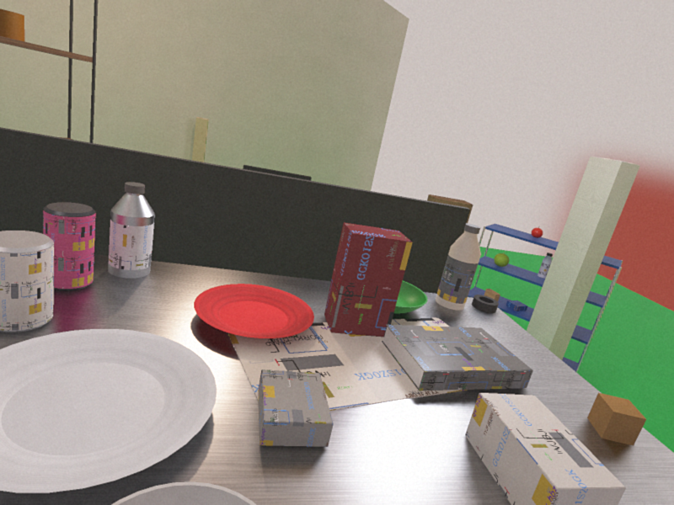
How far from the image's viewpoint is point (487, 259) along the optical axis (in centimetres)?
251.6

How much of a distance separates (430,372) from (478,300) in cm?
39.6

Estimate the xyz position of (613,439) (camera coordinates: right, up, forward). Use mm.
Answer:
(361, -244, 563)

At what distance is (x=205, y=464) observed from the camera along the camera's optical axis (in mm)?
398

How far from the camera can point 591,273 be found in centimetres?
195.0

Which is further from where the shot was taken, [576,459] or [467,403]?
[467,403]

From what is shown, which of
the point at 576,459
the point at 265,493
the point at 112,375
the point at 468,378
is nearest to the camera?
the point at 265,493

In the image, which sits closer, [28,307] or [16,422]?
[16,422]

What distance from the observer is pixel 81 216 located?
62.5 cm

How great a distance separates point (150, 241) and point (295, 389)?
0.417 m

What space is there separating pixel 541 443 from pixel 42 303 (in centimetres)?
59.5

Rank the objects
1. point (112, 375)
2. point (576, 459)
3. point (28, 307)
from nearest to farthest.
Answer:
point (576, 459), point (112, 375), point (28, 307)

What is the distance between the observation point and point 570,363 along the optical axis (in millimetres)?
2365

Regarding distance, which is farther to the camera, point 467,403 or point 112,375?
point 467,403

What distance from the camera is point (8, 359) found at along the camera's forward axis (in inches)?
17.99

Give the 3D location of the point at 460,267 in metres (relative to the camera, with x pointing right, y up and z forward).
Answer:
(0.249, -0.030, 0.871)

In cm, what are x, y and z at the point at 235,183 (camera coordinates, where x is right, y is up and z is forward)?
(-23.8, 16.3, 101.1)

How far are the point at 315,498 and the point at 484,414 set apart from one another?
21.1 centimetres

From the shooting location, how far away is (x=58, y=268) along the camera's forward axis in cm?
63.3

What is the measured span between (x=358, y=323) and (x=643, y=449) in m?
0.411

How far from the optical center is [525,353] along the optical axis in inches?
29.99

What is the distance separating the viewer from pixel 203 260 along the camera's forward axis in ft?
3.467

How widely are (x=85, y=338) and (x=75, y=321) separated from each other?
7.5 cm
